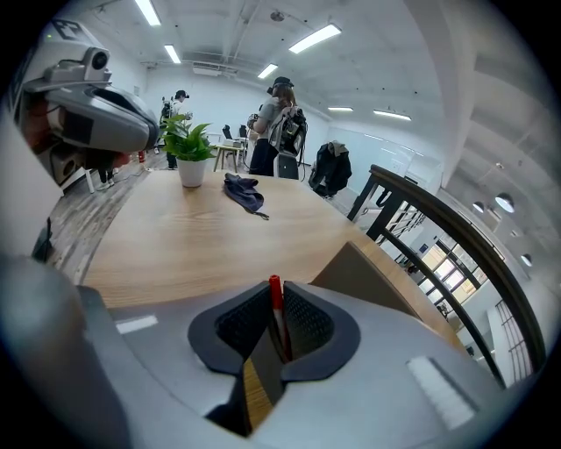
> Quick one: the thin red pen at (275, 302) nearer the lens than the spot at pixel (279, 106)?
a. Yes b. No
a
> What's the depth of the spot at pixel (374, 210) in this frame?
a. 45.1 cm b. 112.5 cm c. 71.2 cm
c
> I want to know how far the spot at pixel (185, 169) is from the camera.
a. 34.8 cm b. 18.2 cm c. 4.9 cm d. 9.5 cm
a
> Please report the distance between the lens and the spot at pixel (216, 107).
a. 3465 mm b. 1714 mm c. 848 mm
a
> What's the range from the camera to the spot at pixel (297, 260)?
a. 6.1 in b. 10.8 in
b
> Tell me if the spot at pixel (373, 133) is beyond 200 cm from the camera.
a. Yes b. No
a
